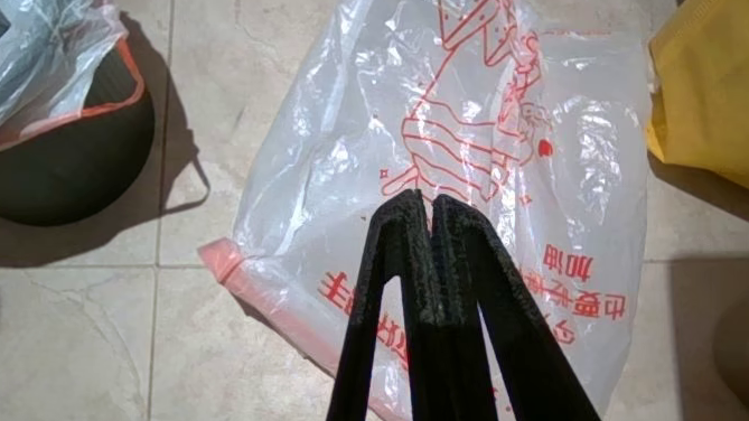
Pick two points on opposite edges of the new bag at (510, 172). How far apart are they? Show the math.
Real span ≈ 32.8 cm
Endpoints: (305, 59), (644, 246)
Span in pixels = √((644 - 305)² + (246 - 59)²) = 387 px
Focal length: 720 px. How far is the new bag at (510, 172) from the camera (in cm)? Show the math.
Depth = focal length × real span / span in pixels = 720 × 32.8 / 387 = 61.0 cm
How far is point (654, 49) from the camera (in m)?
0.661
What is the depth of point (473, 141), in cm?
62.3
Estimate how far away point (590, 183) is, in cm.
58.8
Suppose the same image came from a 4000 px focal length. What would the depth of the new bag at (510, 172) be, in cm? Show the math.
Depth = focal length × real span / span in pixels = 4000 × 32.8 / 387 = 339.0 cm
